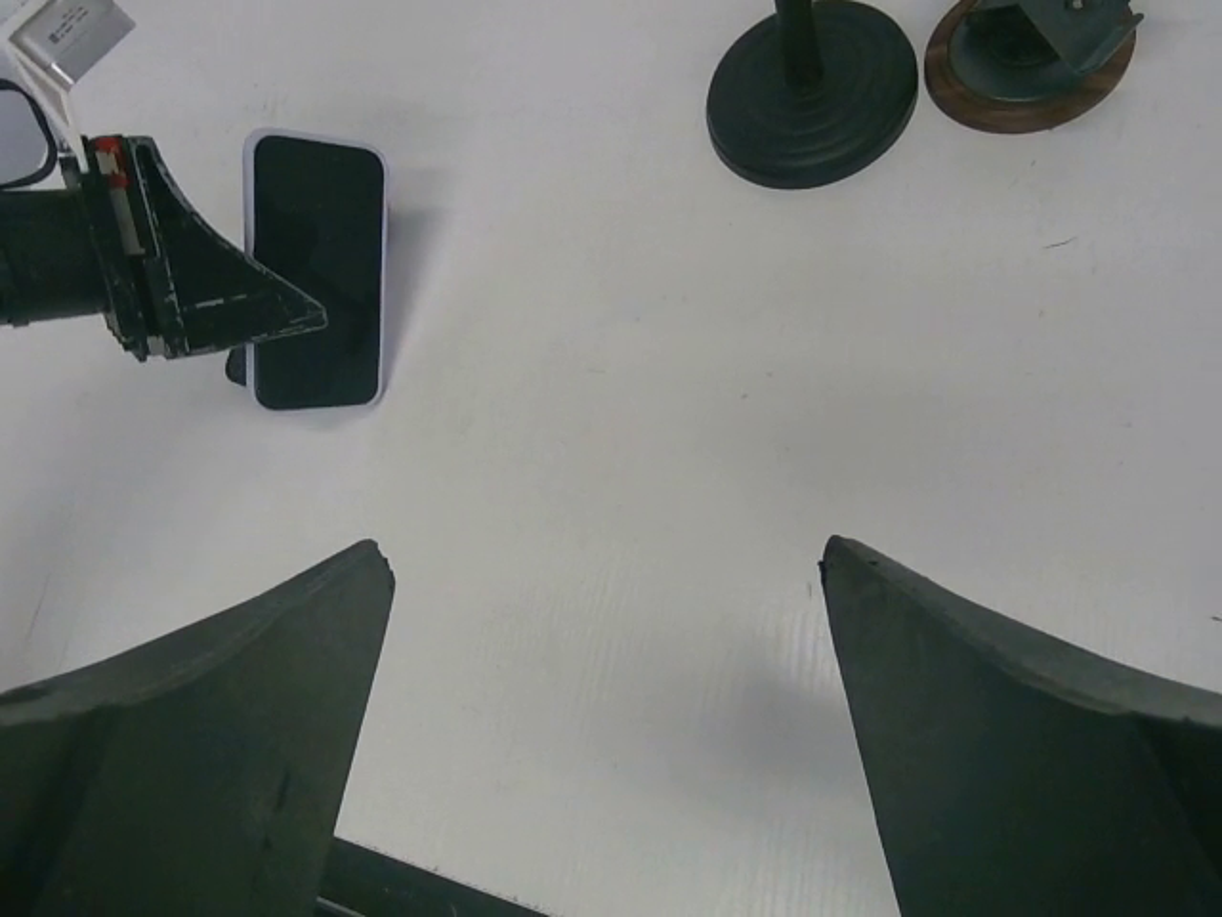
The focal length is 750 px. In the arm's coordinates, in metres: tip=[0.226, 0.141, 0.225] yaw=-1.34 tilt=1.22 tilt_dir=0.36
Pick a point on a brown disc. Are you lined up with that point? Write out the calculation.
Brown disc: at (995, 115)
Where the gripper would land, going straight down: (770, 644)
Gap right in the picture ≈ 0.131 m
Gap up in the picture ≈ 0.251 m
Picture right, in the arm's axes = (cos(yaw), sin(yaw)) = (cos(-1.34), sin(-1.34)) = (0.229, -0.973)
Picture up, in the arm's axes = (-sin(yaw), cos(yaw)) = (0.973, 0.229)
Move = gap right × picture right + gap up × picture up = 0.131 × (0.229, -0.973) + 0.251 × (0.973, 0.229) = (0.274, -0.070) m
Target = tip + move = (0.226, 0.141) + (0.274, -0.070) = (0.500, 0.071) m
Distance to move = √(0.274² + (-0.070)²) = 0.283 m
Lined up (within 0.02 m)? 0.283 ≥ 0.02, so no
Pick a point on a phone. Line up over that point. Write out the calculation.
Phone: at (316, 190)
Where the gripper would land, going straight down: (770, 644)
Gap right in the picture ≈ -0.228 m
Gap up in the picture ≈ 0.256 m
Picture right, in the arm's axes = (cos(yaw), sin(yaw)) = (cos(-1.34), sin(-1.34)) = (0.229, -0.973)
Picture up, in the arm's axes = (-sin(yaw), cos(yaw)) = (0.973, 0.229)
Move = gap right × picture right + gap up × picture up = -0.228 × (0.229, -0.973) + 0.256 × (0.973, 0.229) = (0.197, 0.280) m
Target = tip + move = (0.226, 0.141) + (0.197, 0.280) = (0.423, 0.421) m
Distance to move = √(0.197² + 0.280²) = 0.342 m
Already lined up (within 0.02 m)? 0.342 ≥ 0.02, so no
